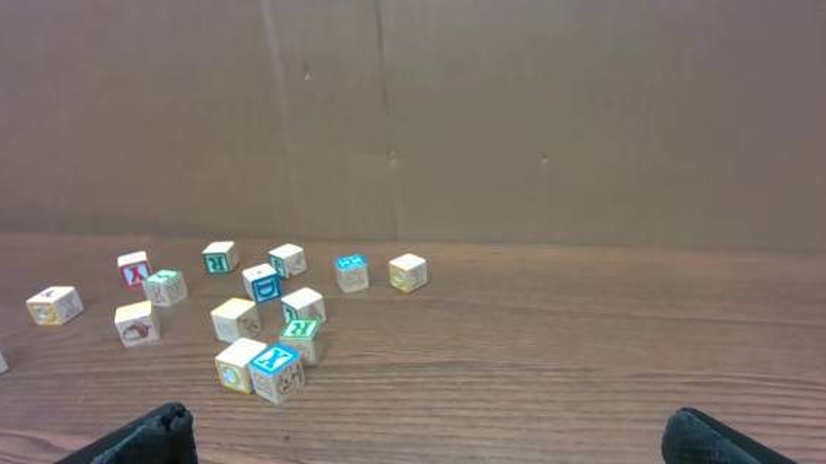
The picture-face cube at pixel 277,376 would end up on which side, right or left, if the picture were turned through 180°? Right
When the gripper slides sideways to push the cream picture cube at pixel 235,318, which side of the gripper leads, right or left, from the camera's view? Left
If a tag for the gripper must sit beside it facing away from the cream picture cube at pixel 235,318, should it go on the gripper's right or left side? Right
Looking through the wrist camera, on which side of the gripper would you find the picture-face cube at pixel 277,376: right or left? Left
